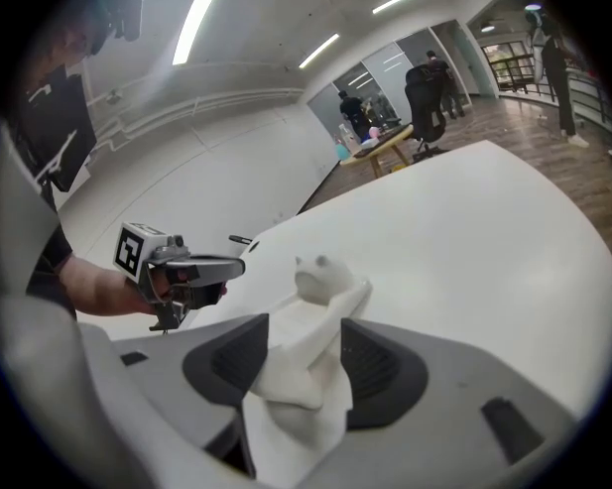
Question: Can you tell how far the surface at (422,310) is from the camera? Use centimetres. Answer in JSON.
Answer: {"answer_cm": 10.8}

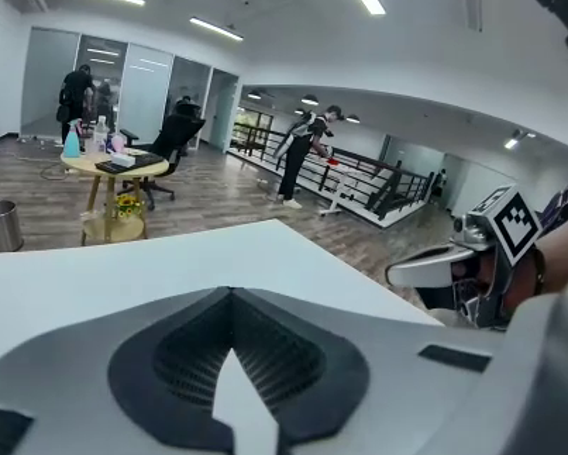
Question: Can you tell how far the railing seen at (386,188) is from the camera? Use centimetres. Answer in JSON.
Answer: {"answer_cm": 372.5}

